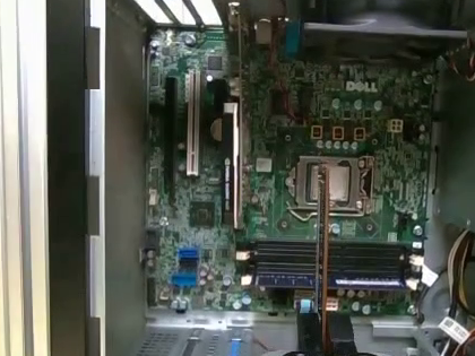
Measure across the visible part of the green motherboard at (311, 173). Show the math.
Physical size ≈ 24.3 cm
Opposite edges: (149, 169), (428, 177)
Size in pixels = √((428 − 149)² + (177 − 169)²) = 279 px
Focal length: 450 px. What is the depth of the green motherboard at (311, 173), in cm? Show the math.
Distance from the camera = focal length × physical size / size in pixels = 450 × 24.3 / 279 = 39.2 cm
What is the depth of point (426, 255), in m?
0.41
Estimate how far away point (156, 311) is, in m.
0.40
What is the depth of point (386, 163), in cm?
38.9
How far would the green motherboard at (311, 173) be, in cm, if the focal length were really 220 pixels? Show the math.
Distance from the camera = focal length × physical size / size in pixels = 220 × 24.3 / 279 = 19.2 cm
